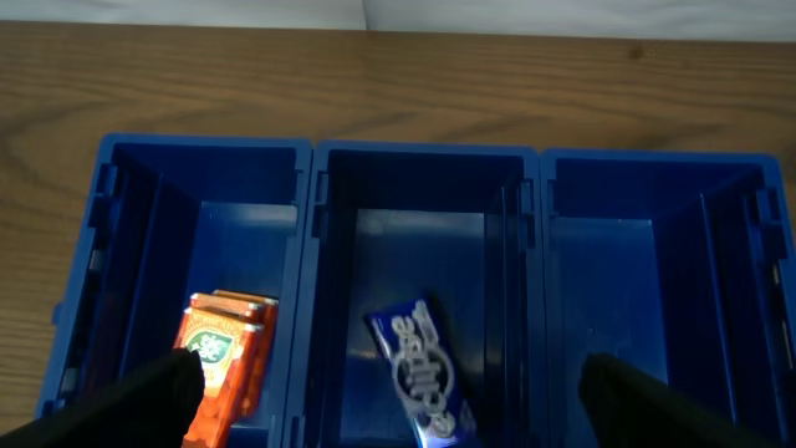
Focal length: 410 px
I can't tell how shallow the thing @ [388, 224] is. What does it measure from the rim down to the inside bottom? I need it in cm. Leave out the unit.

7.8

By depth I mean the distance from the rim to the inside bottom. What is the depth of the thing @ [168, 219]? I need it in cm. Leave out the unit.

7.8

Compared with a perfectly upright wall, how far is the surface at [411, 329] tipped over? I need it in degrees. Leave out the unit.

83

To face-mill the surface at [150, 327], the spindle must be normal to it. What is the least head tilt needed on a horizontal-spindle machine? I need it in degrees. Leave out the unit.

3

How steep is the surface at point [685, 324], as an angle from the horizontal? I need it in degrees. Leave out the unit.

89

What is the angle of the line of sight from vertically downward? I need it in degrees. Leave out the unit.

15

